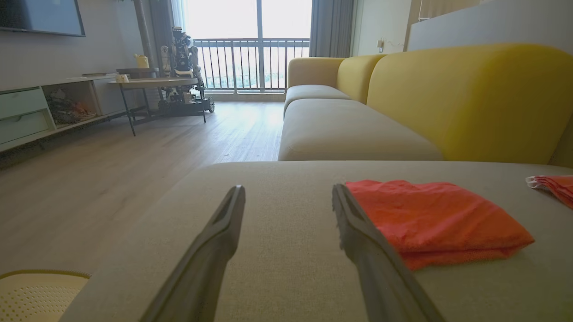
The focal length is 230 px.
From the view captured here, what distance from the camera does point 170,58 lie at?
2737 millimetres

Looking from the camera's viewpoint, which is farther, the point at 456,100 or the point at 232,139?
the point at 232,139

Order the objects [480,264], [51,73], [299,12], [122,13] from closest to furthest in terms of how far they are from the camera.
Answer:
[480,264] → [51,73] → [122,13] → [299,12]

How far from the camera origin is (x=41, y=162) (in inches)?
59.13

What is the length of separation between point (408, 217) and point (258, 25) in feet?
13.574

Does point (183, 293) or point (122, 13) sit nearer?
point (183, 293)

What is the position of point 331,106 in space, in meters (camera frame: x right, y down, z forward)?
(0.277, -0.333, 1.391)

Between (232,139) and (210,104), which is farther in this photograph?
(210,104)

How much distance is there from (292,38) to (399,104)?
310.8 centimetres

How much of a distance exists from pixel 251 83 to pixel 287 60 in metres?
0.724

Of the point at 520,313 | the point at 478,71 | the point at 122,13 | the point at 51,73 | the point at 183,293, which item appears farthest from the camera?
the point at 122,13

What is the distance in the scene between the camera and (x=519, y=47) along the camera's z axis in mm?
635

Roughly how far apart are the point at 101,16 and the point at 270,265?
345.6 centimetres

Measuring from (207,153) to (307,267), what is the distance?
155.3cm

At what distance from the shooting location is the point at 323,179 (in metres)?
0.458

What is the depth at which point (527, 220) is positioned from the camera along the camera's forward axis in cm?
32.4

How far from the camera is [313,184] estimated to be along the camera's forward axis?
0.437 m

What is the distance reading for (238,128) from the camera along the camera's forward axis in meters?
2.331

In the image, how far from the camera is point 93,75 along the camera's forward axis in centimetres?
217.6

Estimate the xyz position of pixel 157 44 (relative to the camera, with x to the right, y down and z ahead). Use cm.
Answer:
(-190.6, -172.6, 334.1)

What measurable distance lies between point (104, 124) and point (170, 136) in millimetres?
1065

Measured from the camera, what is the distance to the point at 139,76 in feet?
8.516

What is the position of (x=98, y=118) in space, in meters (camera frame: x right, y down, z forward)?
(-1.744, -0.394, 2.064)
